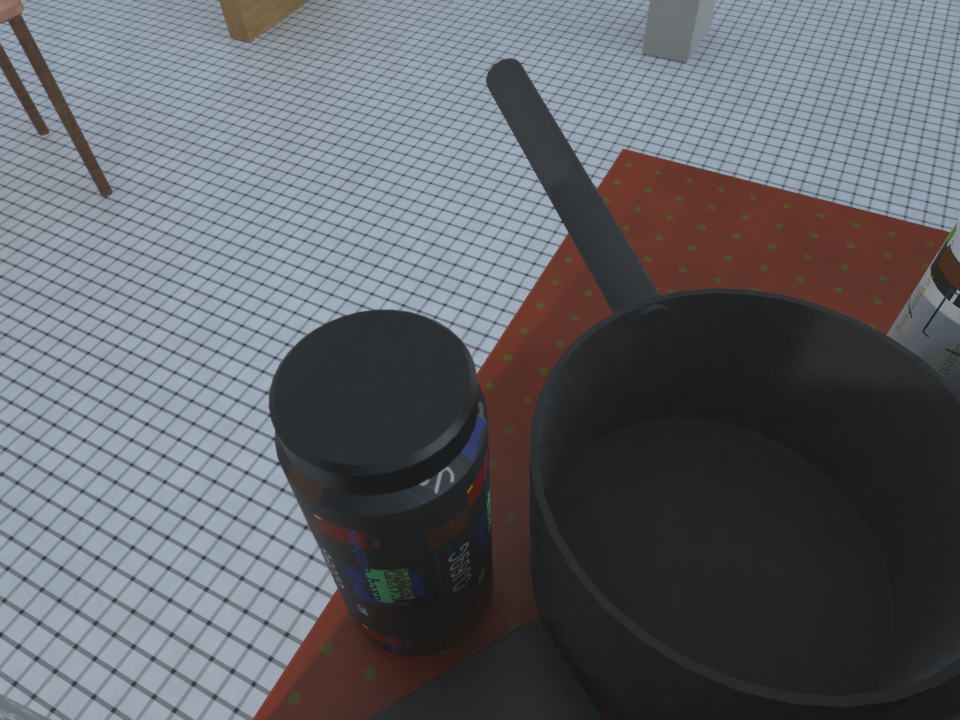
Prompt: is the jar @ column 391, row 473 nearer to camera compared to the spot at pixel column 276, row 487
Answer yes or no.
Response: yes

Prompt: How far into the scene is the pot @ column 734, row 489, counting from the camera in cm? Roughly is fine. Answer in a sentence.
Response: In camera coordinates, the pot @ column 734, row 489 has a depth of 35 centimetres.

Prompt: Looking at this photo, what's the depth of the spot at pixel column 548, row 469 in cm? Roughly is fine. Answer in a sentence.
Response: Judging by eye, the spot at pixel column 548, row 469 is 33 centimetres from the camera.

